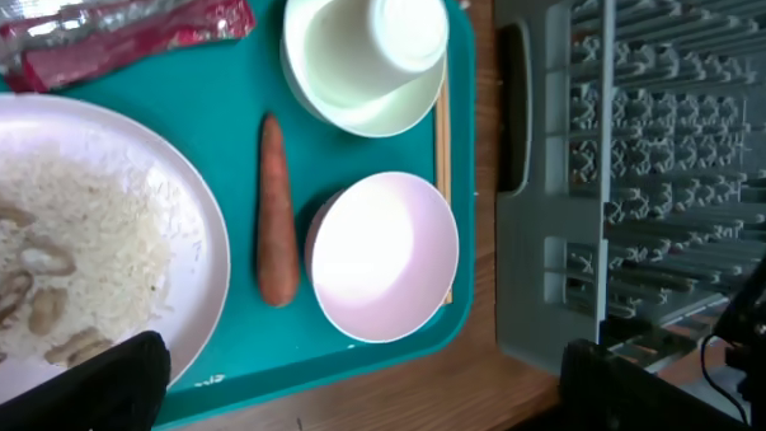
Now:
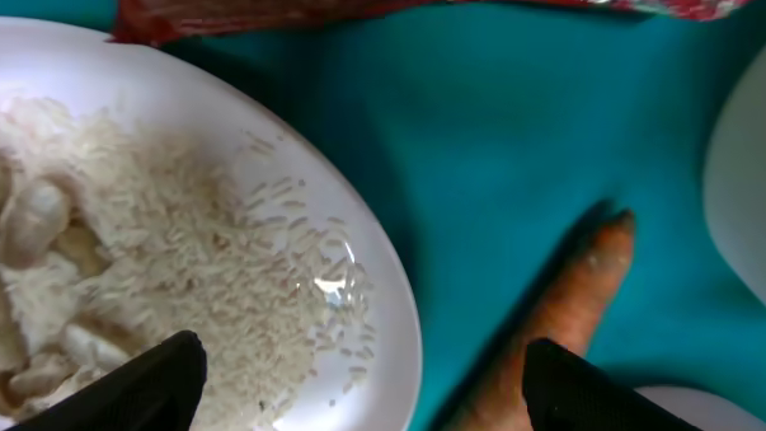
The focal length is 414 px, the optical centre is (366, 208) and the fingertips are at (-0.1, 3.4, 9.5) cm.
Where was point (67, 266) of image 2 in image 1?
[9, 223]
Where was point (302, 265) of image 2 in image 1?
[142, 190]
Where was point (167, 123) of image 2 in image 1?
[42, 139]
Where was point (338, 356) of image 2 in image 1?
[183, 239]
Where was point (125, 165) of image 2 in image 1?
[25, 166]
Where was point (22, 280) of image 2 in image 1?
out of view
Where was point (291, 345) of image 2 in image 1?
[154, 240]
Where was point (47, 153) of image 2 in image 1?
out of view
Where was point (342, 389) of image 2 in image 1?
[194, 260]
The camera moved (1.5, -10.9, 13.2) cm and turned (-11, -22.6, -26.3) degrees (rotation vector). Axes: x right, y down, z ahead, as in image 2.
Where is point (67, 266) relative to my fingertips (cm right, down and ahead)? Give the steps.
Same point in image 1: (9, 223)
Lens distortion: small
With the camera's turn undone = (9, 223) rotated by (11, 22.6, 26.3) degrees = (258, 49)
Shift in y = 49 - 266 = -217 px
Pixels from centre = 49 - 208 = -159 px
Depth = (focal length * move down - pixels from centre * move ahead) / shift = (414 * (-10.9) - (-159) * 13.2) / (-217) = (-4512.6 - (-2098.8)) / (-217) = -2413.8 / (-217) = 11.1 cm
Right of the camera = (x - centre x) * depth / focal length = (67 - 366) * 11.1 / 414 = -8.0 cm
Down from the camera = (y - centre y) * depth / focal length = (266 - 208) * 11.1 / 414 = 1.6 cm
Offset = (right, down, depth) - fingertips = (-8.0, 1.6, 11.1) - (-0.1, 3.4, 9.5) = (-7.9, -1.8, 1.6) cm
Would closing now pinch that exact spot? no
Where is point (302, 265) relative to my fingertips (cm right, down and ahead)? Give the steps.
Same point in image 1: (142, 190)
Lens distortion: small
With the camera's turn undone = (142, 190) rotated by (11, 22.6, 26.3) degrees = (359, 60)
Shift in y = 60 - 265 = -205 px
Pixels from centre = 60 - 208 = -148 px
Depth = (focal length * move down - pixels from centre * move ahead) / shift = (414 * (-10.9) - (-148) * 13.2) / (-205) = (-4512.6 - (-1953.6)) / (-205) = -2559 / (-205) = 12.5 cm
Right of the camera = (x - centre x) * depth / focal length = (302 - 366) * 12.5 / 414 = -1.9 cm
Down from the camera = (y - centre y) * depth / focal length = (265 - 208) * 12.5 / 414 = 1.7 cm
Offset = (right, down, depth) - fingertips = (-1.9, 1.7, 12.5) - (-0.1, 3.4, 9.5) = (-1.8, -1.7, 3.0) cm
Would closing now pinch that exact spot? no
